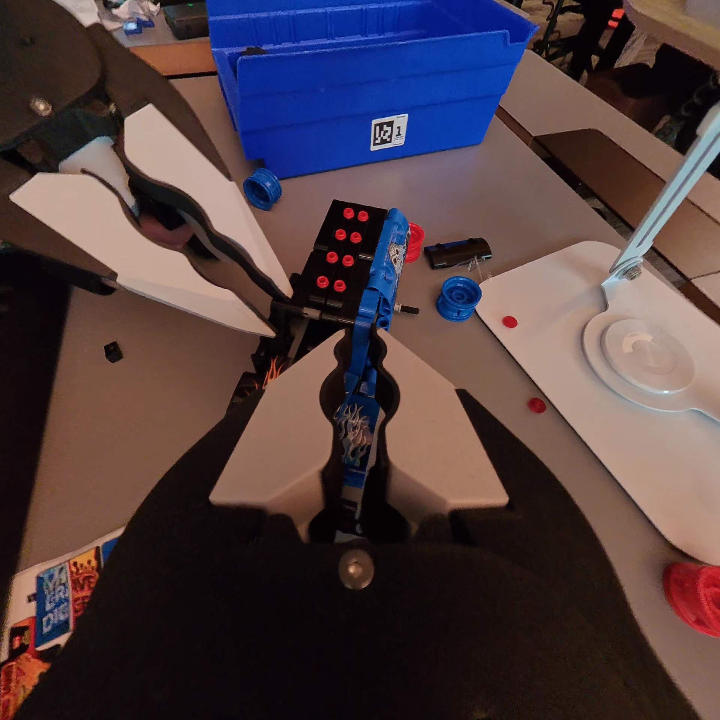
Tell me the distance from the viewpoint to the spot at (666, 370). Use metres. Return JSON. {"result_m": 0.213}
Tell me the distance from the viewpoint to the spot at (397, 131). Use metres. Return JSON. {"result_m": 0.326}
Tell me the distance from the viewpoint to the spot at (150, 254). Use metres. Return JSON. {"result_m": 0.124}
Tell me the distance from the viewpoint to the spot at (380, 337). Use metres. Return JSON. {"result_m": 0.121}
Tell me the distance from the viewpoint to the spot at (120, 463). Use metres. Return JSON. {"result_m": 0.185}
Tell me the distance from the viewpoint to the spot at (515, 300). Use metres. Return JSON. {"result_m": 0.252}
